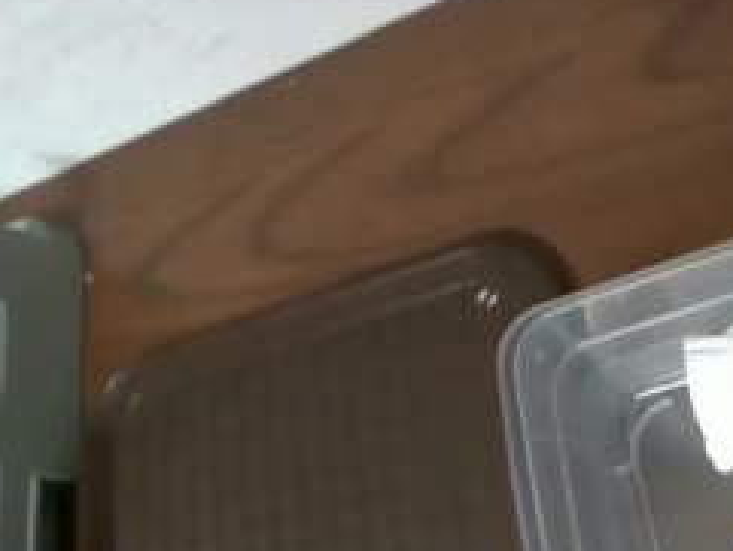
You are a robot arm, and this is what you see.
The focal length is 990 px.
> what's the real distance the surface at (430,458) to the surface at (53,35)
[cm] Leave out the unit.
31.7
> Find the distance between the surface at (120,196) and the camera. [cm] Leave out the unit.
65.4
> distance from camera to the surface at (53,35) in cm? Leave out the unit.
57.2
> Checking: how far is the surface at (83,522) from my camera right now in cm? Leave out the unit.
56.7
